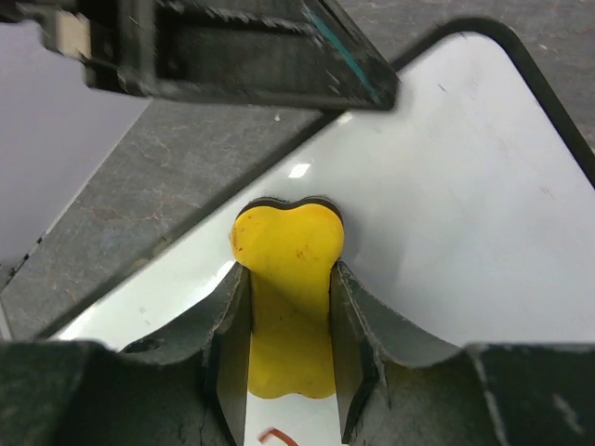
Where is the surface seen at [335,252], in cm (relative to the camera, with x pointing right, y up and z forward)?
(1.2, -1.0, 13.1)

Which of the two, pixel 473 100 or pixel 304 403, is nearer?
pixel 473 100

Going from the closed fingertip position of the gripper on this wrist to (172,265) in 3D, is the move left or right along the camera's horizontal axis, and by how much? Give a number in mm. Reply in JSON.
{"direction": "left", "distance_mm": 50}

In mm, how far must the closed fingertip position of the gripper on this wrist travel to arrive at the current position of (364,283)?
33

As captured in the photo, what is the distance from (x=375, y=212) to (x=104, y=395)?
0.13 meters

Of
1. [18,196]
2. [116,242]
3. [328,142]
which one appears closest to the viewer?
[328,142]

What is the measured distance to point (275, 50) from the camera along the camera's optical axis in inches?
5.03

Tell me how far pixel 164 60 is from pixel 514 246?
142mm

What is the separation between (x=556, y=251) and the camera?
156 mm

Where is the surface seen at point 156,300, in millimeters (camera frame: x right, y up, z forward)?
(-59, -33, 169)

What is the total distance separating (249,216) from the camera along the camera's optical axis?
0.431 ft

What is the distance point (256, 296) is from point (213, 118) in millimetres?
366

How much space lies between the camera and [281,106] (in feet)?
0.43

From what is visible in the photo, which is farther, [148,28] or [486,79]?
[486,79]

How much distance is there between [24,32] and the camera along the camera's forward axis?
0.49 meters

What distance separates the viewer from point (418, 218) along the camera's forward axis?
0.517ft

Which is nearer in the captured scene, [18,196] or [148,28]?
[148,28]

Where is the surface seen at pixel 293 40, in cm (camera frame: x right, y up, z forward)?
(-0.1, 5.8, 12.8)

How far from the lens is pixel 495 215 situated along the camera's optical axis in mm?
155

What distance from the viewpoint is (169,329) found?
8.5 centimetres

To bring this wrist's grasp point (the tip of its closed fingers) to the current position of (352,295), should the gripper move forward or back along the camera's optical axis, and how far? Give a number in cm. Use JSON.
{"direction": "back", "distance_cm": 4.3}

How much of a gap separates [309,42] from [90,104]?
0.55 metres

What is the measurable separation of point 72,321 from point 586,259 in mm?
215

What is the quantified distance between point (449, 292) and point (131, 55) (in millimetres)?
141

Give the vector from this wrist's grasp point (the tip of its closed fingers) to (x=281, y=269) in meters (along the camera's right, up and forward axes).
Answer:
(-0.004, 0.002, -0.017)

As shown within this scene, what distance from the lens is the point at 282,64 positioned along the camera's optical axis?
129 millimetres

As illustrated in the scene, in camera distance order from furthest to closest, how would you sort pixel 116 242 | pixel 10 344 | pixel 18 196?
pixel 18 196, pixel 116 242, pixel 10 344
